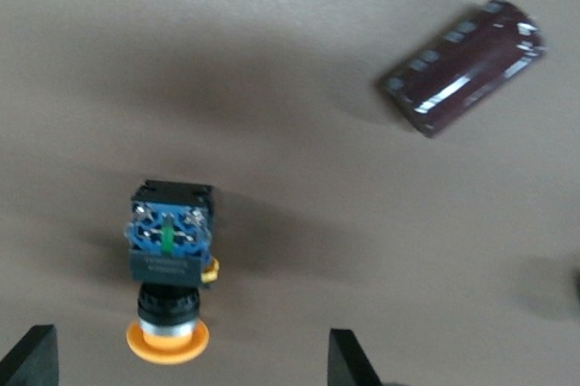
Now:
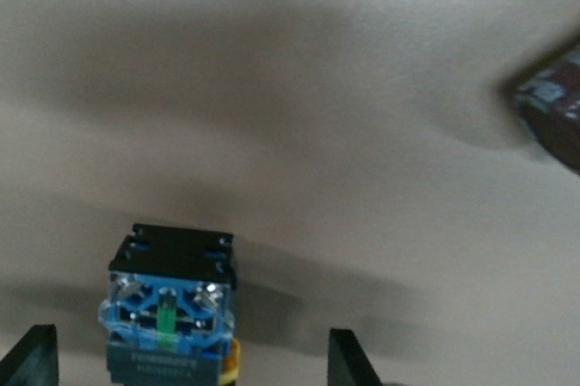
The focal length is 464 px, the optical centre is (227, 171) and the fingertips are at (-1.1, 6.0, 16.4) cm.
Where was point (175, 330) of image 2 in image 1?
[173, 242]
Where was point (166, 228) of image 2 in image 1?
[167, 180]
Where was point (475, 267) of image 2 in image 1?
[376, 207]
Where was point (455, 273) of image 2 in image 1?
[363, 212]
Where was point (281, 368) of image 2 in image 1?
[249, 287]
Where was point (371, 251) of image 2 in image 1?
[305, 197]
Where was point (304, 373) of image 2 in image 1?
[266, 291]
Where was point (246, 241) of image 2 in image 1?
[220, 190]
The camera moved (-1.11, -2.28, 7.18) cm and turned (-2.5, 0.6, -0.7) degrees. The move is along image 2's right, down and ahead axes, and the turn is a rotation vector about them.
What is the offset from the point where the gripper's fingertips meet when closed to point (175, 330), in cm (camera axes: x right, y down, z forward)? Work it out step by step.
Match in image 1: (173, 242)
Lens distortion: small
Corrected for the turn = (173, 242) rotated by (2.5, -0.6, 0.7) degrees = (168, 221)
Disparity in y = 221 - 330 = -109 px
Pixels from centre = 221 - 171 = 50 px
Depth = (focal length * move down - pixels from centre * move ahead) / disparity = (464 * (-2.28) - 50 * 7.18) / (-109) = (-1057.92 - 359) / (-109) = -1416.92 / (-109) = 13.0 cm
Right of the camera = (x - centre x) * depth / focal length = (175 - 227) * 13.0 / 464 = -1.5 cm
Down from the camera = (y - centre y) * depth / focal length = (330 - 171) * 13.0 / 464 = 4.5 cm
From the fingertips = (right, down, depth) - fingertips = (-1.5, 4.5, 13.0) - (-1.1, 6.0, 16.4) = (-0.4, -1.5, -3.4) cm
Between the fingers? no
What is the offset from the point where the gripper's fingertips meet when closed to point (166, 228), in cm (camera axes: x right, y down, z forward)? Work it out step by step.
Match in image 1: (167, 180)
Lens distortion: small
Corrected for the turn = (167, 180) rotated by (2.5, -0.6, 0.7) degrees = (162, 159)
Disparity in y = 159 - 228 = -69 px
Pixels from centre = 159 - 171 = -12 px
Depth = (focal length * move down - pixels from centre * move ahead) / disparity = (464 * (-2.28) - (-12) * 7.18) / (-69) = (-1057.92 - (-86.16)) / (-69) = -971.76 / (-69) = 14.1 cm
Right of the camera = (x - centre x) * depth / focal length = (166 - 227) * 14.1 / 464 = -1.9 cm
Down from the camera = (y - centre y) * depth / focal length = (228 - 171) * 14.1 / 464 = 1.7 cm
From the fingertips = (right, down, depth) - fingertips = (-1.9, 1.7, 14.1) - (-1.1, 6.0, 16.4) = (-0.8, -4.3, -2.3) cm
Between the fingers? no
